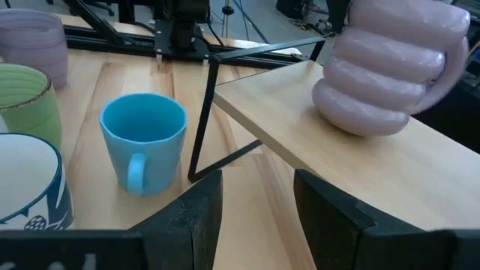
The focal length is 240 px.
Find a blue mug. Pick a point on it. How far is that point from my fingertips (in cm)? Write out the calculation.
Where the fingertips would meet: pixel (261, 178), depth: about 10.9 cm
Blue mug: pixel (144, 117), depth: about 30.4 cm
Ahead = object depth - fingertip depth = 30.4 - 10.9 = 19.5 cm
Right of the fingertips: about -12.8 cm
Down from the fingertips: about -4.2 cm
Total distance = sqrt(ahead^2 + right^2 + down^2) = sqrt(19.5^2 + (-12.8)^2 + (-4.2)^2) = 23.7 cm
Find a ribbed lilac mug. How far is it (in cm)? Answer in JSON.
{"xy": [32, 34], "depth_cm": 32.9}
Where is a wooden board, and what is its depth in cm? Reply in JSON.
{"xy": [409, 171], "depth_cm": 22.3}
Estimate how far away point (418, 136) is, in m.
0.278
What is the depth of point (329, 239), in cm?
7.4
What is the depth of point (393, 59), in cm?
18.1
